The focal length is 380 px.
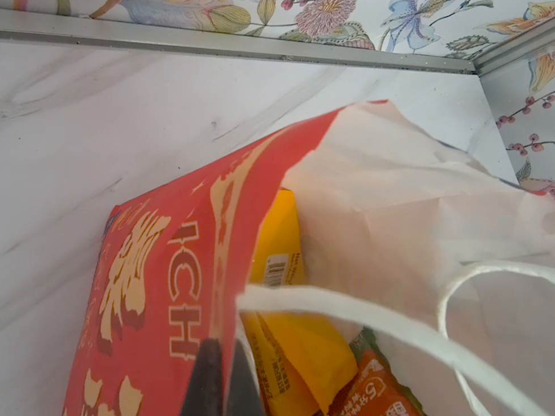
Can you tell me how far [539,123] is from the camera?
0.79 meters

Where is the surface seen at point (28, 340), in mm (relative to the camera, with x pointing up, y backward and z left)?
(-91, -270, 183)

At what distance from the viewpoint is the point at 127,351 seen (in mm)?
136

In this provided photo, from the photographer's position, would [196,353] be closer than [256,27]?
Yes

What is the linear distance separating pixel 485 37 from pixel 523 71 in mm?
110

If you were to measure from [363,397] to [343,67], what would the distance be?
418 millimetres

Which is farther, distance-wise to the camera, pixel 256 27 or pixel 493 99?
pixel 493 99

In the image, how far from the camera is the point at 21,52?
293mm

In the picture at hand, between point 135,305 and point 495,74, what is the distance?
2.918ft

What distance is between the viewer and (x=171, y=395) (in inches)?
4.05

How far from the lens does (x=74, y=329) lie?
29.0cm

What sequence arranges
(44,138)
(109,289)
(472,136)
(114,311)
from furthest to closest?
(472,136)
(44,138)
(109,289)
(114,311)

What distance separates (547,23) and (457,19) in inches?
8.24

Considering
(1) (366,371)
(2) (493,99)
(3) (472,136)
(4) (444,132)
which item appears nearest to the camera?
(1) (366,371)

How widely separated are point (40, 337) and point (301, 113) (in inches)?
13.85

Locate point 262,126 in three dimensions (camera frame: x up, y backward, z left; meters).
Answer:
(0.090, -0.438, 0.020)

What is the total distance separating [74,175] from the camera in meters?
0.31

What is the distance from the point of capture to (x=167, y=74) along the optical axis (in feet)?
1.23

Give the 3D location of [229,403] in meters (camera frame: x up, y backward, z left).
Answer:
(-0.034, -0.078, 0.010)

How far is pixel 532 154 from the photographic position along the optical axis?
2.640ft

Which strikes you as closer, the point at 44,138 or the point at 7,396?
the point at 7,396

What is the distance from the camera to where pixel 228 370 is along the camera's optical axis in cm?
8.6
